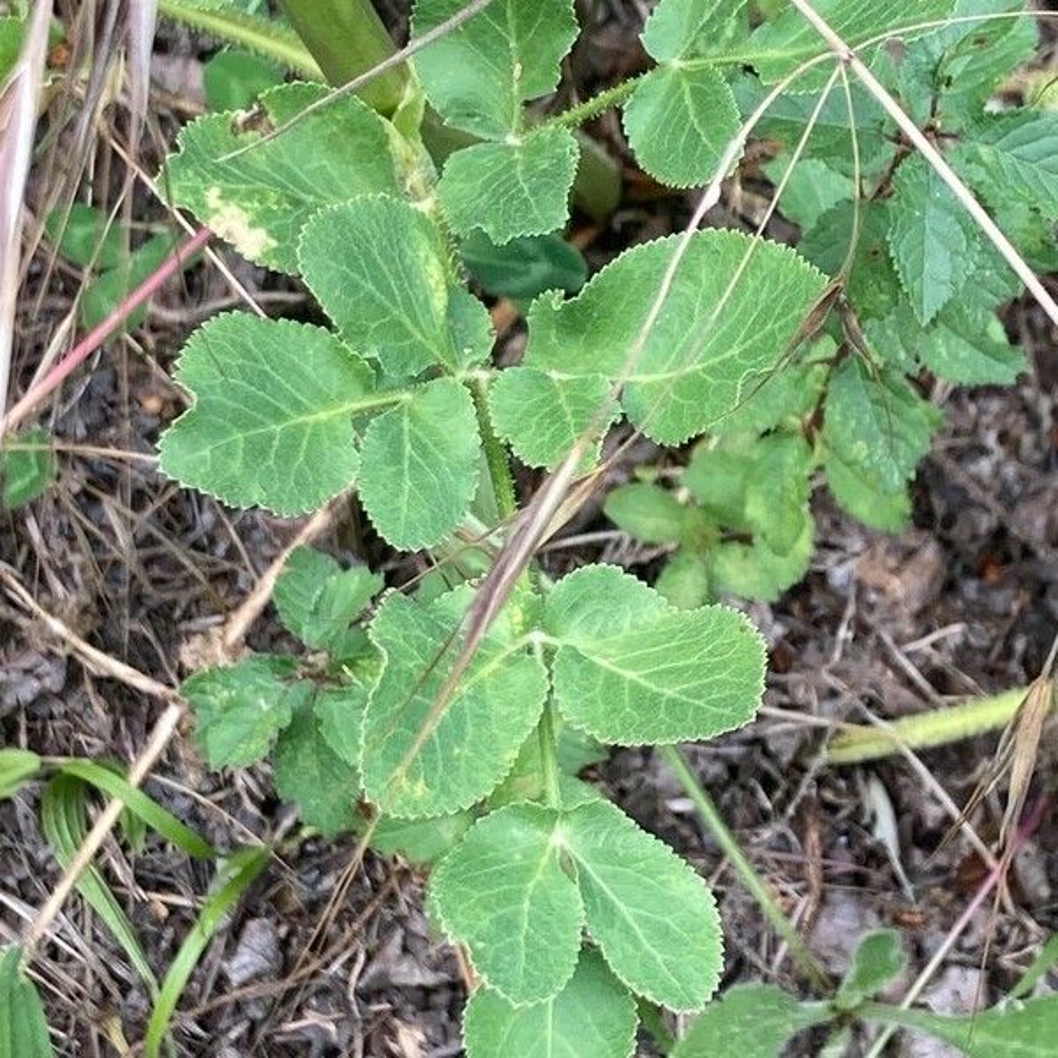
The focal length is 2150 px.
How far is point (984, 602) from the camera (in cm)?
51.7
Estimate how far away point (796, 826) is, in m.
0.51
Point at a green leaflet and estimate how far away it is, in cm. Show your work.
Position in the image: (681, 337)
Edge pixels: (505, 397), (822, 281)
Size in the image = sqrt((822 - 505)**2 + (397 - 281)**2) = 338 px
Real size ~ 5.6 cm
Distance = focal length * real size / size in the image = 2150 * 5.6 / 338 = 35.6 cm
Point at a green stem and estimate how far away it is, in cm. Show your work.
Position in the image: (745, 868)
Edge pixels: (665, 746), (827, 993)
Size in the image = sqrt((827 - 665)**2 + (993 - 746)**2) = 295 px
Real size ~ 6.5 cm
Distance = focal length * real size / size in the image = 2150 * 6.5 / 295 = 47.4 cm
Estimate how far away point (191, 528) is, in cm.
52.4
